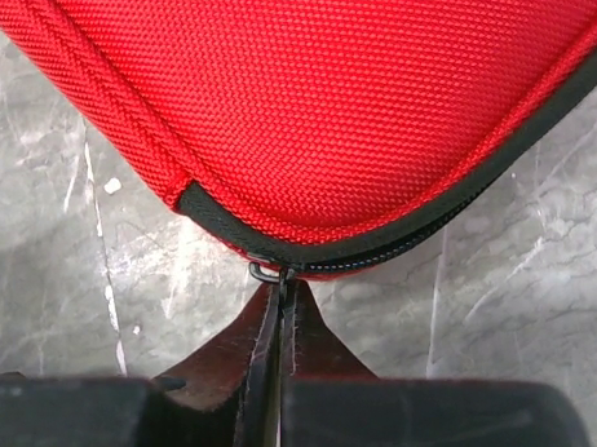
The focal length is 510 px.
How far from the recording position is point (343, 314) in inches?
7.98

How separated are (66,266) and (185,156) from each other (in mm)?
125

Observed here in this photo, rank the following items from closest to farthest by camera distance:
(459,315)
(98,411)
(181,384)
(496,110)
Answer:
(98,411) < (181,384) < (496,110) < (459,315)

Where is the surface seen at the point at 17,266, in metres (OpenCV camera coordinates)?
(-0.118, 0.018, 0.213)

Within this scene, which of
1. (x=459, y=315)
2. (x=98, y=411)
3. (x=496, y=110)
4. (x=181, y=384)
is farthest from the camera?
(x=459, y=315)

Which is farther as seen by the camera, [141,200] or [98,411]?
[141,200]

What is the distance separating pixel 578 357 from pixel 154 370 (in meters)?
0.17

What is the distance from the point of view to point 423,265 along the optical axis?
8.00 inches

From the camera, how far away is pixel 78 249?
21.2 cm

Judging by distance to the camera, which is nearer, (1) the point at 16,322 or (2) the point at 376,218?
(2) the point at 376,218

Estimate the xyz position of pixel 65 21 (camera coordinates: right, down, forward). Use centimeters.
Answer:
(-5.5, -4.7, 11.9)

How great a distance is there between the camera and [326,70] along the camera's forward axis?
0.356 ft

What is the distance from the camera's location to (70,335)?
20.8 centimetres

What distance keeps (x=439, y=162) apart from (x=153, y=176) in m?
0.07

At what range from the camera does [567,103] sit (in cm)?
11.6

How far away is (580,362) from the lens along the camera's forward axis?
195mm

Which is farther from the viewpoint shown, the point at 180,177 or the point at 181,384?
the point at 180,177

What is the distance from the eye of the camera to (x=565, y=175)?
0.672ft

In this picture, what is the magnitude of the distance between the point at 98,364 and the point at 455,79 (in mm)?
175

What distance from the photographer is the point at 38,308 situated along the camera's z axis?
0.690 ft

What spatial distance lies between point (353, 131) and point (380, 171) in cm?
1.0

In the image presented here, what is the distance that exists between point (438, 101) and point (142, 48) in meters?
0.07

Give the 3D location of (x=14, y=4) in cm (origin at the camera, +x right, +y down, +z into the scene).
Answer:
(-6.8, -5.2, 12.2)
